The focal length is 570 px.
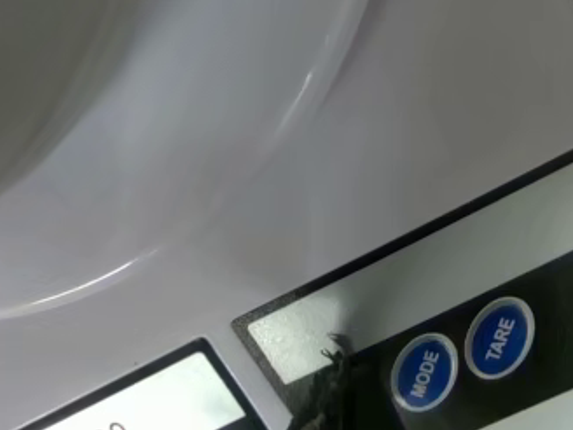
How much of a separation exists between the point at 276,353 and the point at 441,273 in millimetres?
32

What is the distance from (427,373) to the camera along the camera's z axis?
9.8 cm

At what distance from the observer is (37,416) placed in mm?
112

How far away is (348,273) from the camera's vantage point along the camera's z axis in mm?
95

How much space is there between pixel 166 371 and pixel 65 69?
5.4cm

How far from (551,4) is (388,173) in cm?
3.6

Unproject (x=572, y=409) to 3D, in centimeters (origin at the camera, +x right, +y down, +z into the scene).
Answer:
(5.0, 3.5, 9.5)

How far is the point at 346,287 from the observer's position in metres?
0.095

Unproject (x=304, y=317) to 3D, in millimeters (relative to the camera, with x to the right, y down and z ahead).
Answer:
(3, 17, 98)

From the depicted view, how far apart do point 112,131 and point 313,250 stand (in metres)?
0.036

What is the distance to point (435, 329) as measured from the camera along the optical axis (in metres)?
0.095

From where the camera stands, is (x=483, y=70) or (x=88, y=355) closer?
(x=483, y=70)

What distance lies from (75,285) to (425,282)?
54mm

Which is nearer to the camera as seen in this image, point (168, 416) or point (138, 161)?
point (138, 161)

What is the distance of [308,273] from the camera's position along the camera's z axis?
96 millimetres

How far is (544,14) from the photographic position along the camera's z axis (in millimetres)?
80

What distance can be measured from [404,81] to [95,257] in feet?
0.174

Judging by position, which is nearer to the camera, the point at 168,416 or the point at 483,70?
the point at 483,70

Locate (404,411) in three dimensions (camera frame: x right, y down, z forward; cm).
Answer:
(2.1, 3.5, 10.0)

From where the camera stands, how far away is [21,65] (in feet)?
0.279

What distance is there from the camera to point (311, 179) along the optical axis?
0.300 feet
